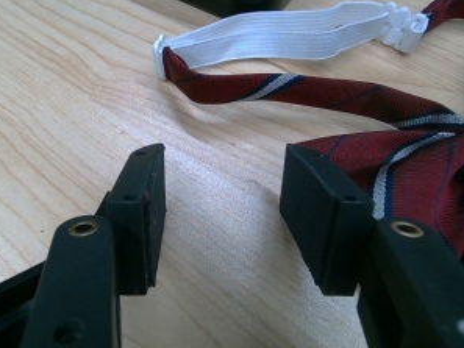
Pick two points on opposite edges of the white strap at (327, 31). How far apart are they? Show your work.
True size ≈ 11.1 cm
Endpoints: (153, 51), (427, 21)
Size in the image = sqrt((427 - 153)^2 + (51 - 21)^2) = 276 px
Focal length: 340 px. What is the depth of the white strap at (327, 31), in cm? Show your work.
Depth = focal length * true size / size in the image = 340 * 11.1 / 276 = 13.7 cm
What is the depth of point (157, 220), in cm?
8.0
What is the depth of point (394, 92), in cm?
11.8
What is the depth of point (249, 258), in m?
0.103
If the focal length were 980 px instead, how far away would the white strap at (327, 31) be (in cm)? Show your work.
Depth = focal length * true size / size in the image = 980 * 11.1 / 276 = 39.4 cm
